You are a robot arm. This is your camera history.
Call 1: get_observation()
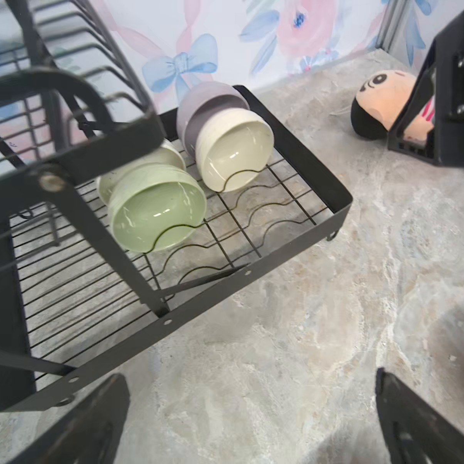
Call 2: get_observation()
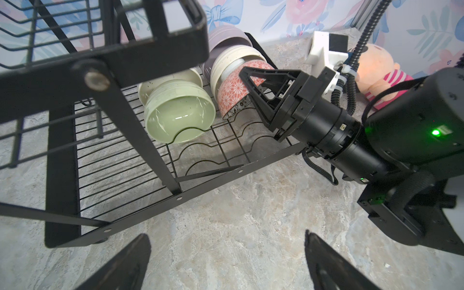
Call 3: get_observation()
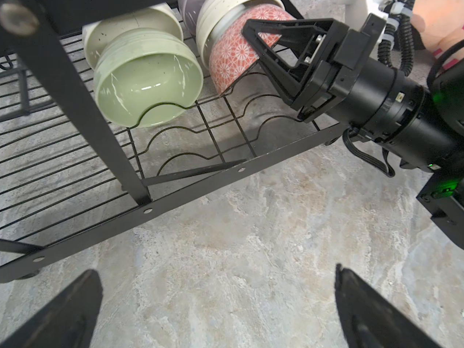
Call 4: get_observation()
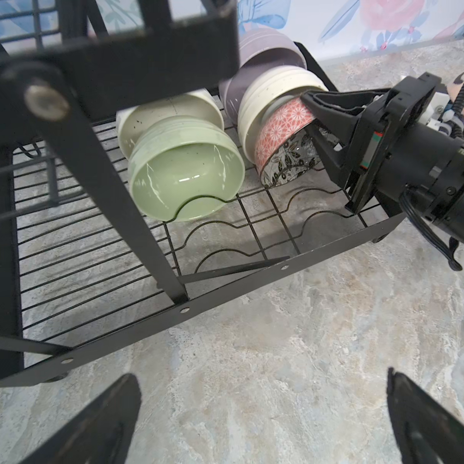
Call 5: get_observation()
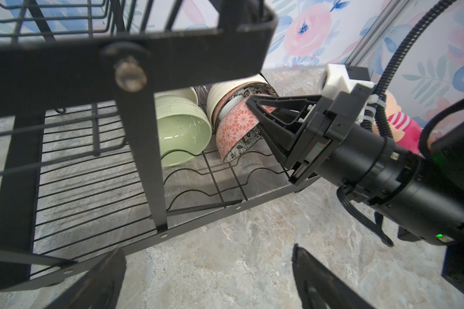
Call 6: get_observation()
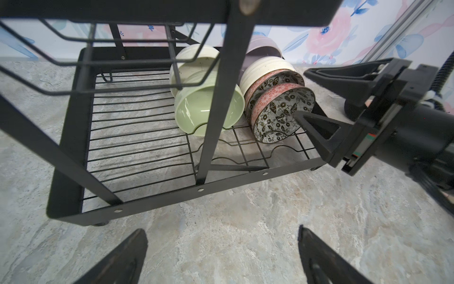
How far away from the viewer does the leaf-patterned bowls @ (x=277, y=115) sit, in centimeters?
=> 30.6 centimetres
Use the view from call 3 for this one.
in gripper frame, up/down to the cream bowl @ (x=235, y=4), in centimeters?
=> 9.1 centimetres up
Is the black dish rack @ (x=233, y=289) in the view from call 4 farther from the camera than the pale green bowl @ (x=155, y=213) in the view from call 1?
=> no
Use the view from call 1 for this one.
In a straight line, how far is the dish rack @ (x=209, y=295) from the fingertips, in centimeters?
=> 18.4 centimetres
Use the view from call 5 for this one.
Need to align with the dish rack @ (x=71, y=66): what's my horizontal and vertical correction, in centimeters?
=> 3.5 centimetres left; 8.7 centimetres up
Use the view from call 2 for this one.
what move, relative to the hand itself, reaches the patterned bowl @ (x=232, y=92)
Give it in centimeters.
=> 0.4 centimetres right; 4.8 centimetres up; 18.3 centimetres forward
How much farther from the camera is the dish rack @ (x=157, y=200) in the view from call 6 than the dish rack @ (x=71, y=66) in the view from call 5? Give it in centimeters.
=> 14.9 centimetres
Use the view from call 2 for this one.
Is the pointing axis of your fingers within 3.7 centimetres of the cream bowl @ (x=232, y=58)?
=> no
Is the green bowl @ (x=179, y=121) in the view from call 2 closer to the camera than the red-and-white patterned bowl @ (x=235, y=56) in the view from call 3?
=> no
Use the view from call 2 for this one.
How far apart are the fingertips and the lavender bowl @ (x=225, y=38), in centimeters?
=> 30.0 centimetres
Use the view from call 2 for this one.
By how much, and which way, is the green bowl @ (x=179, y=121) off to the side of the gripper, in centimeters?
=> 9.0 centimetres left
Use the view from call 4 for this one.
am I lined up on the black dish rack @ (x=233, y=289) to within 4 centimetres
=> no
